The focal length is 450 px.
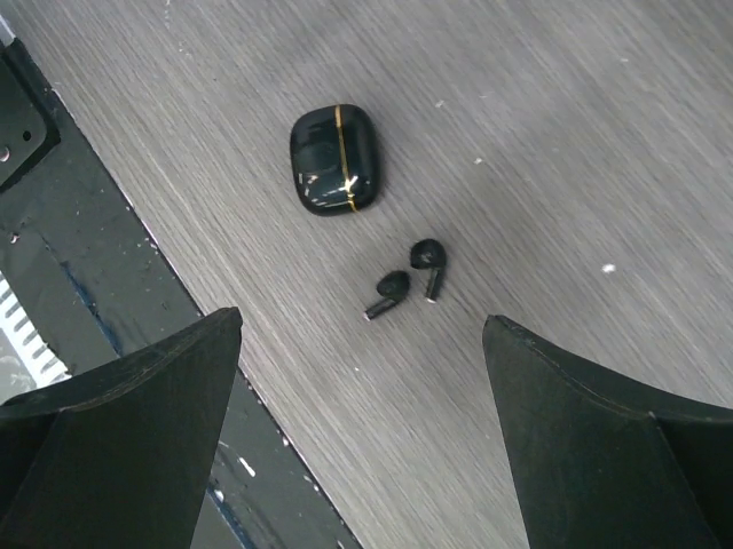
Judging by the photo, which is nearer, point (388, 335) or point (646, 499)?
point (646, 499)

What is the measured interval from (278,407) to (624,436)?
20.9 cm

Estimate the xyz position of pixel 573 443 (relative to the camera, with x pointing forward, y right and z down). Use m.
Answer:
(0.086, 0.040, 0.033)

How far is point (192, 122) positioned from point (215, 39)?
0.047m

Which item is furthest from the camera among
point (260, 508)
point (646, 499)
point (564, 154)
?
point (260, 508)

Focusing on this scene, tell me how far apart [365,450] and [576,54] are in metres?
0.223

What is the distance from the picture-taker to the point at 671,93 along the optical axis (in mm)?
198

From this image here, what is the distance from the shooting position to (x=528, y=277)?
217 mm

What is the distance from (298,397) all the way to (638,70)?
23.2 centimetres

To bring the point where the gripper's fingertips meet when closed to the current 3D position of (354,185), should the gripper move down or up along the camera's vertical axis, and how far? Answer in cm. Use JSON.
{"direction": "up", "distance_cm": 6.0}

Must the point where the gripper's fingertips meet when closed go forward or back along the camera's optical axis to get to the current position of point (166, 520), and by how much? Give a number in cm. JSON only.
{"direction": "back", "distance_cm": 5.2}

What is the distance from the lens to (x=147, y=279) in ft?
0.868

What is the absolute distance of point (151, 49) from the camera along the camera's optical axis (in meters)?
0.255

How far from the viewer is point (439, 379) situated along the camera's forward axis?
230 mm

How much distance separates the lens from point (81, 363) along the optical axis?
0.277 metres

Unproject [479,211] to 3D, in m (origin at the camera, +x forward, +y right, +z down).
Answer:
(0.220, 0.054, -0.031)

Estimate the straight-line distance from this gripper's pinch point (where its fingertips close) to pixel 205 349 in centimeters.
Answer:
5.1

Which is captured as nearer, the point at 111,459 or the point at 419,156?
the point at 111,459

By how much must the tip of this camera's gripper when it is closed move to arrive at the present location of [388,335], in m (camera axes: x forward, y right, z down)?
(0.085, 0.013, 0.014)

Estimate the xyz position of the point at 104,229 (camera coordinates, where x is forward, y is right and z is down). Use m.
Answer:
(0.269, -0.159, -0.027)

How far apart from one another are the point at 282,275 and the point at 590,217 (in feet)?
0.518

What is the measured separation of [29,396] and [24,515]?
0.077ft

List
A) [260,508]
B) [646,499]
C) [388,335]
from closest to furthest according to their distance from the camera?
1. [646,499]
2. [388,335]
3. [260,508]

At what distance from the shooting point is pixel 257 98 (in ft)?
0.795

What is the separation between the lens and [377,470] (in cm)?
24.0

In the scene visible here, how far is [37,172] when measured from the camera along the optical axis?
277 millimetres
